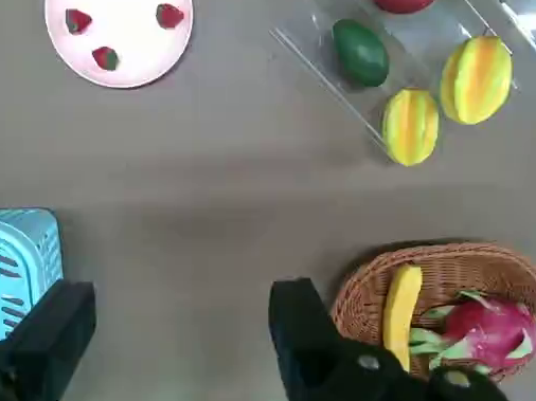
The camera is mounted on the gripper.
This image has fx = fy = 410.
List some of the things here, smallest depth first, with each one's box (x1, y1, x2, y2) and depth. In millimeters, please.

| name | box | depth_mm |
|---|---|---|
| green avocado | [333, 19, 389, 87] | 516 |
| red strawberry | [65, 8, 92, 35] | 551 |
| red strawberry | [156, 3, 184, 29] | 555 |
| red strawberry | [92, 47, 119, 71] | 566 |

